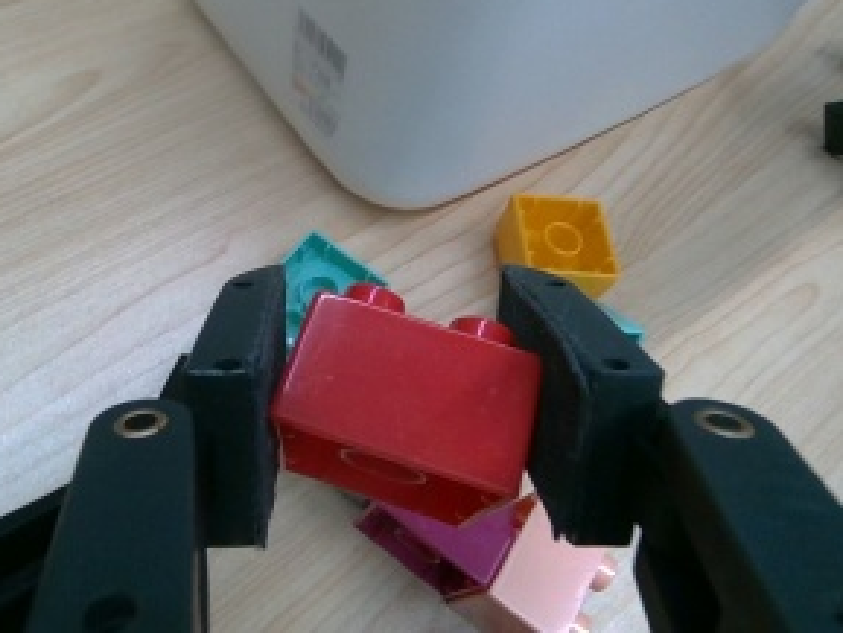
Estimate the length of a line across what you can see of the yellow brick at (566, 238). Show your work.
Real size ~ 3.9 cm
Edges: (502, 216), (618, 257)
Size in the image = sqrt((618 - 502)**2 + (257 - 216)**2) = 123 px
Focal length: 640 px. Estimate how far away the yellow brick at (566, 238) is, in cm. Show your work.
Distance = focal length * real size / size in the image = 640 * 3.9 / 123 = 20.3 cm
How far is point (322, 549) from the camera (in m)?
0.171
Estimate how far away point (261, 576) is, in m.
0.165
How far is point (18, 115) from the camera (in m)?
0.228
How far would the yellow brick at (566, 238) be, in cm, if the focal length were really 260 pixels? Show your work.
Distance = focal length * real size / size in the image = 260 * 3.9 / 123 = 8.2 cm
